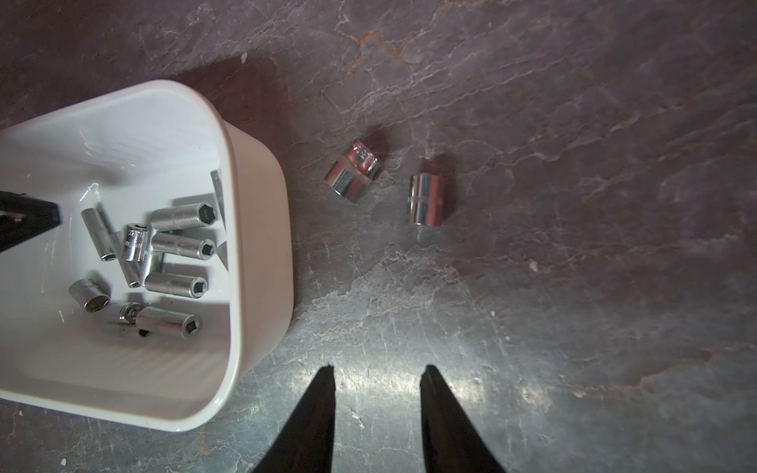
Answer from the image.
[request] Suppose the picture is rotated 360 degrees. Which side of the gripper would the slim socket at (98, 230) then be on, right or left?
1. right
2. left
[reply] 2. left
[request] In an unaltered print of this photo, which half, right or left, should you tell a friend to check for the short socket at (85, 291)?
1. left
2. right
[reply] 1. left
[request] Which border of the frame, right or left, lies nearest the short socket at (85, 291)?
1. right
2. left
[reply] 2. left
